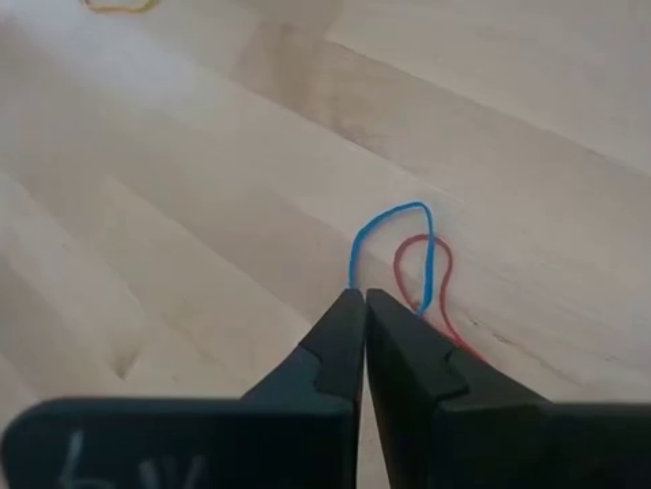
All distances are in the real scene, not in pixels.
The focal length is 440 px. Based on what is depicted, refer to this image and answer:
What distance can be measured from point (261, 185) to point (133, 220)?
0.294 ft

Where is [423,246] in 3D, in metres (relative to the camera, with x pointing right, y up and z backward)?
(0.048, -0.001, -0.216)

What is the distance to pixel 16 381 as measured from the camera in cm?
28.1

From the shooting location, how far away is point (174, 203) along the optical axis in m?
0.270

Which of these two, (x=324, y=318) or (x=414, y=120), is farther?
(x=414, y=120)

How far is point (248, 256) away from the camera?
0.246m

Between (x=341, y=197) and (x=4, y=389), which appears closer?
(x=341, y=197)

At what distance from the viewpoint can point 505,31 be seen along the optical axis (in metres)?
0.225

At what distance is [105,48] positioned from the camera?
0.318m

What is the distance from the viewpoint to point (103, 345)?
0.265 meters

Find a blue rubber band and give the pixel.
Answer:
(393, 215)

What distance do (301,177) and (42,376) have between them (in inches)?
8.17

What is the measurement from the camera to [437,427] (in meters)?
0.064

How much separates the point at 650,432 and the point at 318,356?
46mm

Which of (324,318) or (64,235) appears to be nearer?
(324,318)

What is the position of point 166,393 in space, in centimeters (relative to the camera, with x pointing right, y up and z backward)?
(-8.9, -8.3, -24.5)

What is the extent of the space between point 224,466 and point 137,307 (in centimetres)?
25.1

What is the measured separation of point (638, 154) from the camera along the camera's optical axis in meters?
0.194
